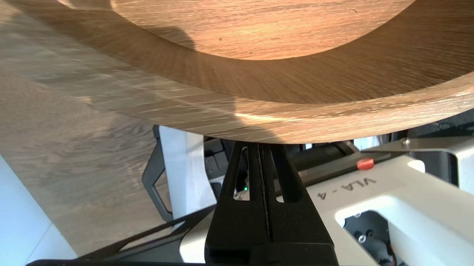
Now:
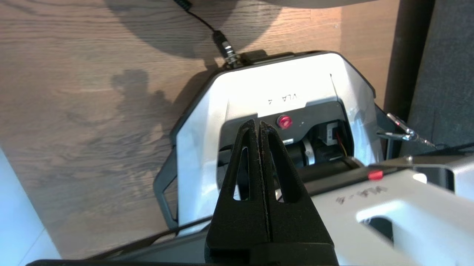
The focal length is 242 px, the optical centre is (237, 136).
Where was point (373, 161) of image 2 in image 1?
[375, 144]
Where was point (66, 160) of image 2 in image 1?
[61, 157]
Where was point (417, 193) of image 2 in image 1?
[410, 185]
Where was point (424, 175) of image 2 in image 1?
[422, 162]
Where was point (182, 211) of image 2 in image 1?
[174, 204]
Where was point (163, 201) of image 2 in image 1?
[155, 194]
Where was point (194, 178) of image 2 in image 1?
[183, 171]
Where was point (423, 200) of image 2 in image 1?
[415, 195]
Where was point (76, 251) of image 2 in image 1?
[85, 243]
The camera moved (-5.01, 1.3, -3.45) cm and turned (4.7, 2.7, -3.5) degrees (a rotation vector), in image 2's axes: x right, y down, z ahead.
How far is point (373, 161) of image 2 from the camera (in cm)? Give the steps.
Match in image 1: (375, 144)
Lens distortion: small
Without the rotation = (375, 144) rotated by (-4.7, -2.7, 3.5) degrees = (360, 171)
Parallax in x = 360 − 373 = -13 px
Pixels from centre = 360 − 237 = 123 px
Depth = (focal length × move right − pixels from centre × move ahead) ÷ parallax = (242 × (-5.01) − 123 × (-3.45)) ÷ (-13) = (-1212.42 − (-424.35)) ÷ (-13) = -788.07 ÷ (-13) = 60.6 cm
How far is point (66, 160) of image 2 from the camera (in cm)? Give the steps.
Match in image 1: (61, 157)
Lens distortion: small
Without the rotation = (61, 157) rotated by (-4.7, -2.7, 3.5) degrees = (40, 167)
Parallax in x = 40 − 66 = -26 px
Pixels from centre = 40 − 237 = -197 px
Depth = (focal length × move right − pixels from centre × move ahead) ÷ parallax = (242 × (-5.01) − (-197) × (-3.45)) ÷ (-26) = (-1212.42 − 679.65) ÷ (-26) = -1892.07 ÷ (-26) = 72.8 cm
